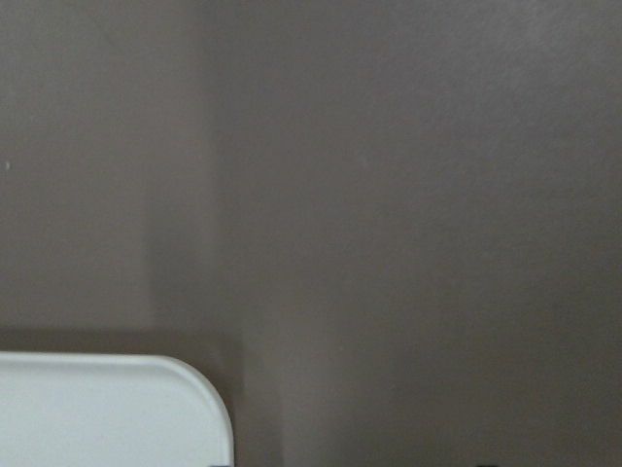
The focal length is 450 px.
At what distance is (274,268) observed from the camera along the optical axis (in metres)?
0.180

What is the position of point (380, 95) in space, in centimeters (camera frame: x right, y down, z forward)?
(2.6, -5.2, 17.1)

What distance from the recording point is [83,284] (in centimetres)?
20.1

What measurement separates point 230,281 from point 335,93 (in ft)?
0.282

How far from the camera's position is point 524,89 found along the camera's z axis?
159 millimetres

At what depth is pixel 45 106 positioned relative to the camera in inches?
8.18

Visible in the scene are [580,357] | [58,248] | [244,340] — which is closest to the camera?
[580,357]

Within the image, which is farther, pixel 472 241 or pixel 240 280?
pixel 240 280

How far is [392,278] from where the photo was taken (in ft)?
0.554

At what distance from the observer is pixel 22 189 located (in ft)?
0.689

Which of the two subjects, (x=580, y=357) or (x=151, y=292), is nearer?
(x=580, y=357)

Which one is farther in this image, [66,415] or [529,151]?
[66,415]

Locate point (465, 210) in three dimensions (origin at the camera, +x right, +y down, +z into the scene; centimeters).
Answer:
(5.5, -0.8, 16.3)

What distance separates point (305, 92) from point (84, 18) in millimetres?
112

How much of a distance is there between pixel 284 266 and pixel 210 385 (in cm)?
5.5

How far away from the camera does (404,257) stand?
0.551ft

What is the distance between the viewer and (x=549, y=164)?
157 mm

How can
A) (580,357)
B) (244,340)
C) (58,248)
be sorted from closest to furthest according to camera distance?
(580,357) → (244,340) → (58,248)

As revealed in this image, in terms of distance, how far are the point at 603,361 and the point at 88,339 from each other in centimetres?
20.3

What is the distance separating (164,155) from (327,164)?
0.071 meters

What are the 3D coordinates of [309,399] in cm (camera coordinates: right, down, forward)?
(-0.1, 6.5, 17.5)

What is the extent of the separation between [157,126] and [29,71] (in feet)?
0.245

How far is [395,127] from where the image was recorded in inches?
6.68
